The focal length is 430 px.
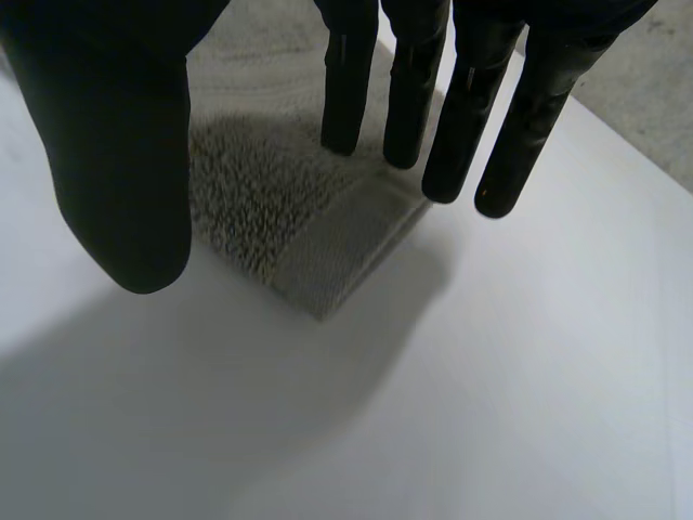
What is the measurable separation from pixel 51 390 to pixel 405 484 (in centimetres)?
10.8

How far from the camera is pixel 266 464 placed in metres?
0.12

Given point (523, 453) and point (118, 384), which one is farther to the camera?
point (523, 453)

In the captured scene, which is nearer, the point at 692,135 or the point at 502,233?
the point at 502,233

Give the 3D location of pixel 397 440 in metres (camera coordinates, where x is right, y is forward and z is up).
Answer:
(0.019, 0.144, -0.062)

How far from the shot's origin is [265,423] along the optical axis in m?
0.13

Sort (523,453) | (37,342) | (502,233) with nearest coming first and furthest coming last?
(37,342), (523,453), (502,233)

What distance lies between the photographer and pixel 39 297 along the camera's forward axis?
4.75 inches

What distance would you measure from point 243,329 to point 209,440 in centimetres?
3.5

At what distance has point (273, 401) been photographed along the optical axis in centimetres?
13.3

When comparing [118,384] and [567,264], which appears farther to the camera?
[567,264]

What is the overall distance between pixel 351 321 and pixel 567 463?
4.16 inches

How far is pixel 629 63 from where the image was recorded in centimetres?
51.5

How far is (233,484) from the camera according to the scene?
11.7 cm

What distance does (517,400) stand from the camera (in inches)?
6.91

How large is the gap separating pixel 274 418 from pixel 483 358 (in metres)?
0.10

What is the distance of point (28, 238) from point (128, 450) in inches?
2.78

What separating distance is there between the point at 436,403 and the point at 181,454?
0.09 metres

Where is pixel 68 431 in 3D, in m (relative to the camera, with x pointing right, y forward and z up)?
(-0.071, 0.109, -0.045)

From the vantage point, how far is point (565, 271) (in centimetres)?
24.4

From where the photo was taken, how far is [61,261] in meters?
0.13

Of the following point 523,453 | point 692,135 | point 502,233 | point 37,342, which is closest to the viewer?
point 37,342

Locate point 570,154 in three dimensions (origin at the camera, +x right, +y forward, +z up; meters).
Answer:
(0.204, 0.381, 0.092)
